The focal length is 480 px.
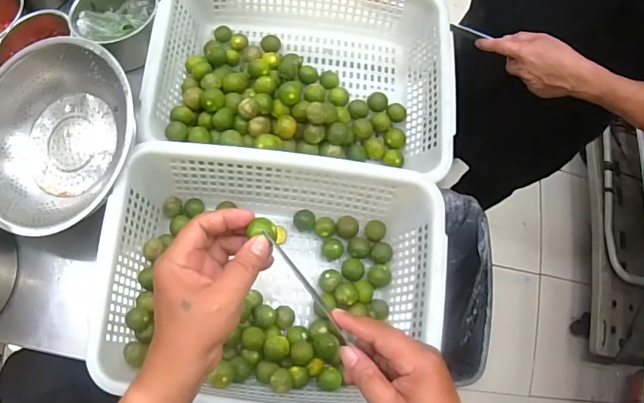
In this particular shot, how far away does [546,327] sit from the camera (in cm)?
144.2

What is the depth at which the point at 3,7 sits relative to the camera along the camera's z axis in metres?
0.58

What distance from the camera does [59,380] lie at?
0.46 meters

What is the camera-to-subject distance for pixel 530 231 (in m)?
1.57

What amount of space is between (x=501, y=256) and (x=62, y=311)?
1.41 m

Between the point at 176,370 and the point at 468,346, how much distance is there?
0.78 m

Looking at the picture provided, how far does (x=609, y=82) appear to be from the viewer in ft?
1.78

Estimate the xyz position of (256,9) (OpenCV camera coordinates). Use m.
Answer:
(-0.083, -0.278, 0.647)

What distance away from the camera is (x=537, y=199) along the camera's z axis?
160.7cm

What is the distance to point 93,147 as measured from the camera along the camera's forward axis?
1.787 ft

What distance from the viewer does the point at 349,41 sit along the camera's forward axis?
2.141 feet

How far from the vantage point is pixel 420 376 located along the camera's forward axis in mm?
331

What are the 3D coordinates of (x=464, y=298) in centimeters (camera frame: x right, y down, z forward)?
(31.2, 19.8, 99.1)

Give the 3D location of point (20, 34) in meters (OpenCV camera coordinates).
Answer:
(-0.399, -0.255, 0.543)

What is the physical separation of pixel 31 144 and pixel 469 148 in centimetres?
96.9
